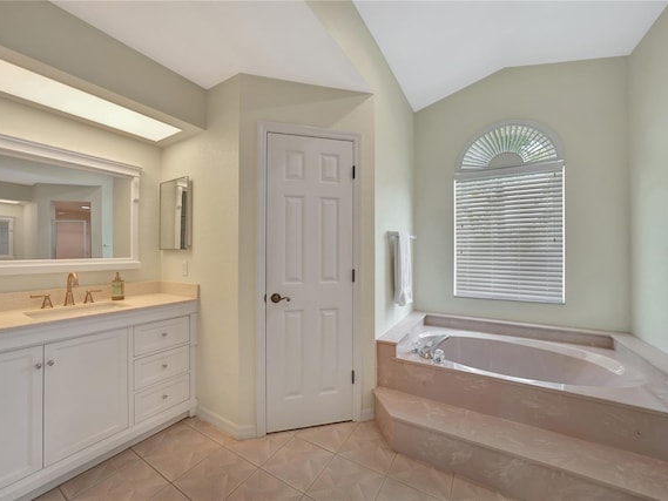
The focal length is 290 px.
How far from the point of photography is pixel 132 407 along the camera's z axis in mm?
1837

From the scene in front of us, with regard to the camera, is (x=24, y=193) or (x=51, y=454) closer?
(x=51, y=454)

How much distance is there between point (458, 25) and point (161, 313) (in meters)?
2.93

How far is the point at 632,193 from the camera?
2409 mm

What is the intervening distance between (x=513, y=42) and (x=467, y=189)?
4.07 feet

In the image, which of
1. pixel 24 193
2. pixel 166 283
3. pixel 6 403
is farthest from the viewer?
pixel 166 283

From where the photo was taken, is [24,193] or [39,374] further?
[24,193]

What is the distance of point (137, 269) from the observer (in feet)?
7.78

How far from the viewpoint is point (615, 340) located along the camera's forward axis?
236 cm

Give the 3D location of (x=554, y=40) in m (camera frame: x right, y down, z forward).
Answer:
(1.78, -1.69, 2.38)

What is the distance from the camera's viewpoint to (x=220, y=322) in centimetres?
206

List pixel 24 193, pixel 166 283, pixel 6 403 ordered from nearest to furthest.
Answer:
pixel 6 403, pixel 24 193, pixel 166 283

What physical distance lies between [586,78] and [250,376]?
12.0 feet

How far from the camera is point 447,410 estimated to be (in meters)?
1.92

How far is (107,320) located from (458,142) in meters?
3.30

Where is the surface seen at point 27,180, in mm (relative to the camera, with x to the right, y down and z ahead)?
(-1932, -445, 1845)

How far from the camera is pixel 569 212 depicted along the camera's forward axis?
2.63m

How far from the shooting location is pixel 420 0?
186cm

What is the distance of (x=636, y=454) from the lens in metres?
1.51

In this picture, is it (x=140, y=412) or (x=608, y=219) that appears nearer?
(x=140, y=412)

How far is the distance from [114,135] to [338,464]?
9.13ft

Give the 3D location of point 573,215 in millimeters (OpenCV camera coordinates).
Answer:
(2119, -312, 2618)

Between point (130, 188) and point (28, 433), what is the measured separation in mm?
1674
